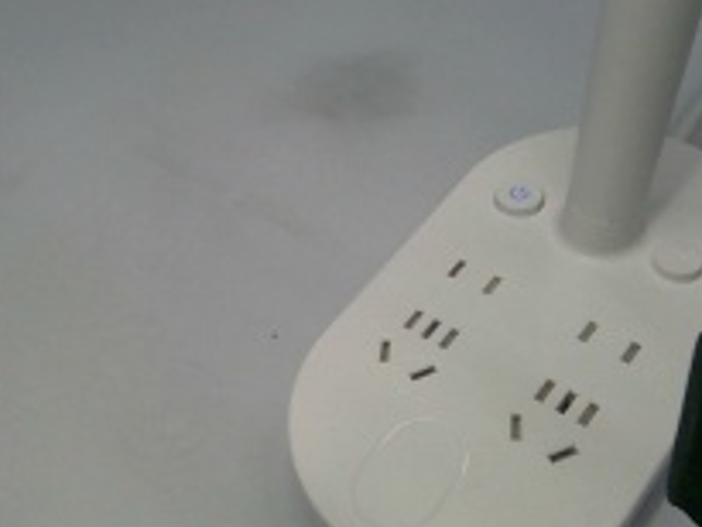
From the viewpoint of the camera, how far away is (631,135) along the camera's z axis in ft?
0.687

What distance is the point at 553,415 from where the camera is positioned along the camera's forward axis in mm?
212

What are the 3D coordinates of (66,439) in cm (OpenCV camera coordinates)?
(-10.2, 6.4, 25.5)

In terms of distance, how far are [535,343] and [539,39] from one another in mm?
190

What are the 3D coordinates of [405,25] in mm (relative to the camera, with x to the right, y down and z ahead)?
(26, -118, 384)

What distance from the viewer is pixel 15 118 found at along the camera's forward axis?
38.0cm

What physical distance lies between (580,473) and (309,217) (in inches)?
5.96

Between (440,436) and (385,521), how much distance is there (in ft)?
0.095

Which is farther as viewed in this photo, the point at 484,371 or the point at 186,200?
the point at 186,200

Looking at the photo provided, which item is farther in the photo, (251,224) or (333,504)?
(251,224)

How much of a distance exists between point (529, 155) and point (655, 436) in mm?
110

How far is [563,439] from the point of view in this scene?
20.8 centimetres

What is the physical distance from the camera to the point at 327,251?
11.70 inches

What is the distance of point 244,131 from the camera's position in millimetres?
349

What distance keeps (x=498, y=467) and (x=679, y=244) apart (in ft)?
0.305

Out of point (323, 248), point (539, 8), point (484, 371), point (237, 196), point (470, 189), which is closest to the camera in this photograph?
point (484, 371)

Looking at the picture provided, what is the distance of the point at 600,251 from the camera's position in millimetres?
243

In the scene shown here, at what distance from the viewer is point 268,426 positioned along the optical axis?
25.1 centimetres

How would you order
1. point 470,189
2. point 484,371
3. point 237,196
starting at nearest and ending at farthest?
point 484,371
point 470,189
point 237,196

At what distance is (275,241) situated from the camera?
0.996 ft

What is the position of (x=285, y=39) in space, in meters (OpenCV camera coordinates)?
(-0.035, -0.116, 0.390)

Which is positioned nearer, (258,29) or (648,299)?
(648,299)

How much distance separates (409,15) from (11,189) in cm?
21.7
